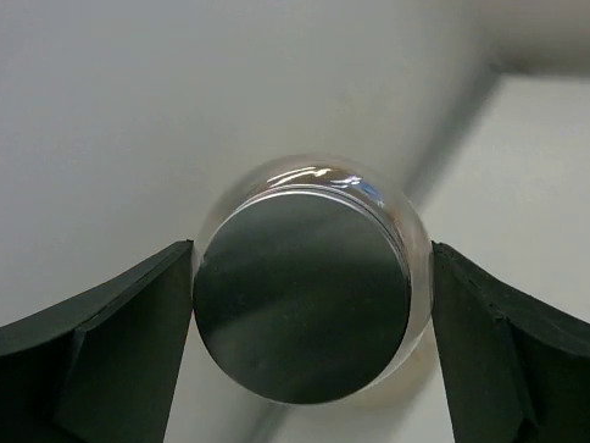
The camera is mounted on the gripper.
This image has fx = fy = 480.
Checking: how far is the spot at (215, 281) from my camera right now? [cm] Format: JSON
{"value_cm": 12}
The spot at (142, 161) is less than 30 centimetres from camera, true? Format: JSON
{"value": false}
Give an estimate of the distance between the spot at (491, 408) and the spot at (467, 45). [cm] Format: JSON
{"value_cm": 92}
